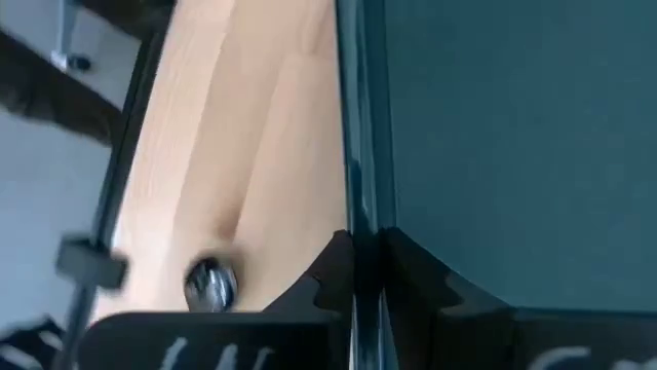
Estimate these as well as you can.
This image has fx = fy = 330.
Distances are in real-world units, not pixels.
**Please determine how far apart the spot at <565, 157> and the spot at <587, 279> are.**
That's roughly 5.3 centimeters.

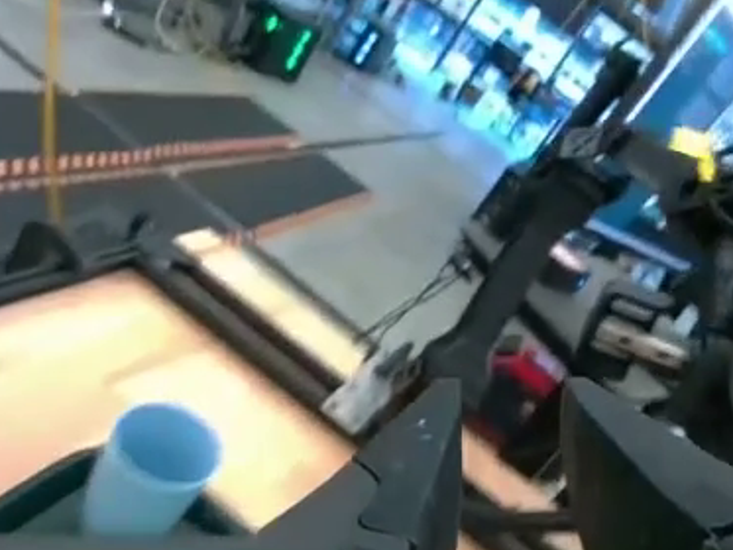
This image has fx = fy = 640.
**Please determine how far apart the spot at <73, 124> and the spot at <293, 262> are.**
That's roughly 99.9 centimeters.

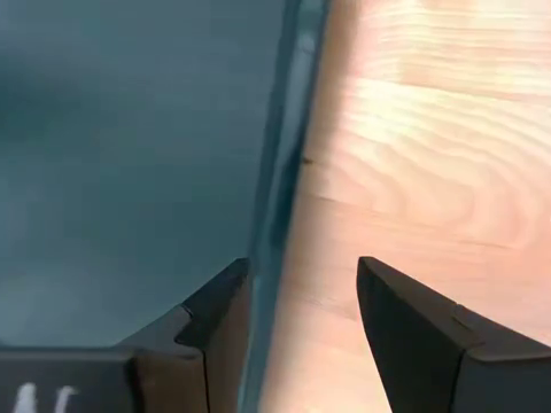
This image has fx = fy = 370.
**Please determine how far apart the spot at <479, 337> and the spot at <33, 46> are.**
That's roughly 23.8 centimeters.

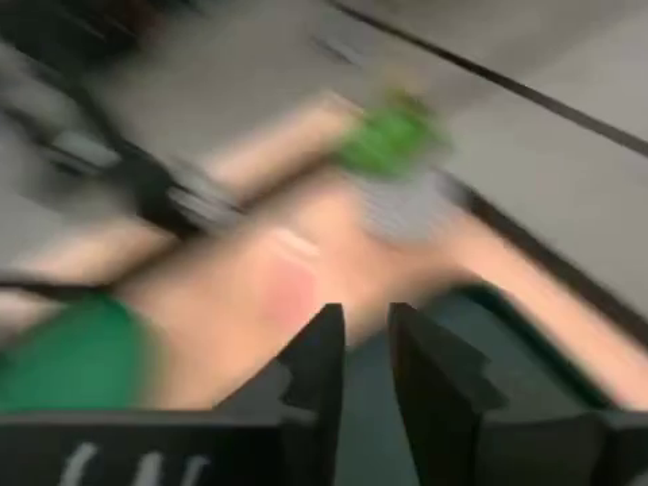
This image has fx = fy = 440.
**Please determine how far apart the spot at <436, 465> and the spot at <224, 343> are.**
That's roughly 51.9 centimeters.

